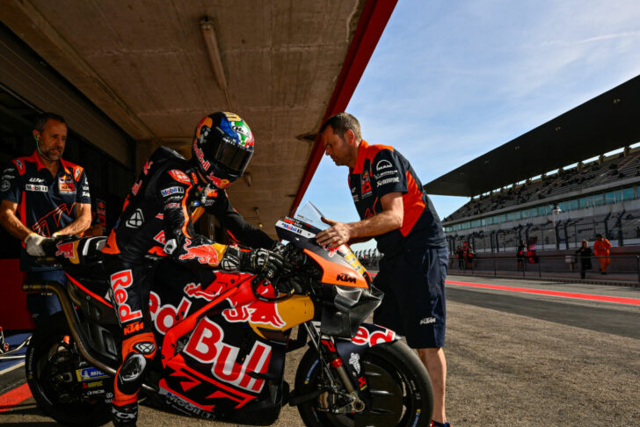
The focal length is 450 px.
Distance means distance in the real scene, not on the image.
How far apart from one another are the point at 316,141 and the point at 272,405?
10.1 meters

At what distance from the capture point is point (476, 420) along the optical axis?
306cm

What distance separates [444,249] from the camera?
2.99 meters

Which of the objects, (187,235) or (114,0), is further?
(114,0)

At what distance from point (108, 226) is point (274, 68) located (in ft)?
19.7

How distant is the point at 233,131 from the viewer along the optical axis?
8.24 feet

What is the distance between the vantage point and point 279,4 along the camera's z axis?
5900mm

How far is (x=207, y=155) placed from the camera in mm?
2507

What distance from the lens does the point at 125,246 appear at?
2.37 meters

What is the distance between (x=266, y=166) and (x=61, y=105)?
24.9ft

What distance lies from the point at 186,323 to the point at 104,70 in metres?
6.37

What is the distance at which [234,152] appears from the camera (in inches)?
98.9

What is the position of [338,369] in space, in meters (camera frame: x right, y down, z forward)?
(0.09, 0.82, 2.35)

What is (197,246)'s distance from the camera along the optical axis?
226cm

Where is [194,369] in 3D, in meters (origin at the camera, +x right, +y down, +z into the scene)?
(-0.68, 0.84, 2.35)

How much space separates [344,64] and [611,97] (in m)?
30.7

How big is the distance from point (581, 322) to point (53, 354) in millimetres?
7617

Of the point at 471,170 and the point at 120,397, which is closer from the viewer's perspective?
the point at 120,397

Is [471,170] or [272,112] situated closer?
[272,112]

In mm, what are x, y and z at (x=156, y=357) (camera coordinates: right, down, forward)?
(-912, 799, 2401)

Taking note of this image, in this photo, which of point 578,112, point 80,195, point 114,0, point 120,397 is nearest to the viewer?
point 120,397

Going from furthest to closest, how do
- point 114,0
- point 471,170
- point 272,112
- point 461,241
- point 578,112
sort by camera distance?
point 471,170, point 461,241, point 578,112, point 272,112, point 114,0

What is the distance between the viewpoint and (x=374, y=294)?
7.85ft
